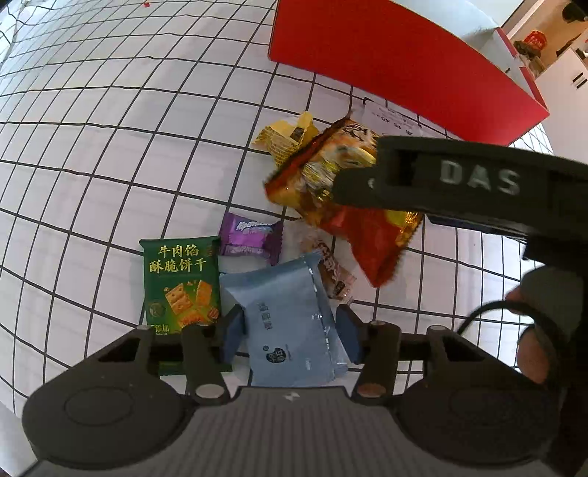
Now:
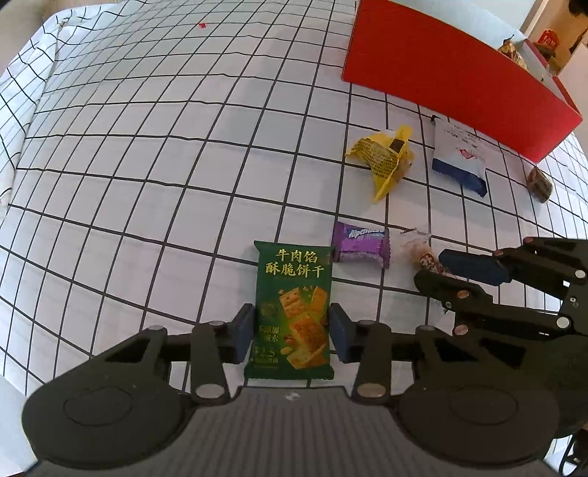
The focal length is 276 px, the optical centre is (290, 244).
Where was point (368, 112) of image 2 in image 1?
[289, 93]
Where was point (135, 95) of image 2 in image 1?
[68, 81]
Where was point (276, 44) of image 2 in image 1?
[212, 23]
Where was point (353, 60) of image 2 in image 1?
[280, 40]
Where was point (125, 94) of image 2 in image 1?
[60, 80]
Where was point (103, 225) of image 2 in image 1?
[25, 214]
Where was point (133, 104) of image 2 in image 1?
[64, 90]
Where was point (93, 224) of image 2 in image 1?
[18, 212]
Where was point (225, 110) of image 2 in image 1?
[141, 95]
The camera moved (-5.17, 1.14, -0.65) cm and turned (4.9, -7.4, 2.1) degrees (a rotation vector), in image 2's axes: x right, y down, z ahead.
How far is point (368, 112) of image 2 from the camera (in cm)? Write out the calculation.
Match in image 1: (289, 93)
Lens distortion: too large to triangulate
Depth ~ 23.7 cm
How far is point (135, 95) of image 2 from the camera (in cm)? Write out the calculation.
Match in image 1: (68, 81)
Lens distortion: too large to triangulate
Depth ~ 23.3 cm
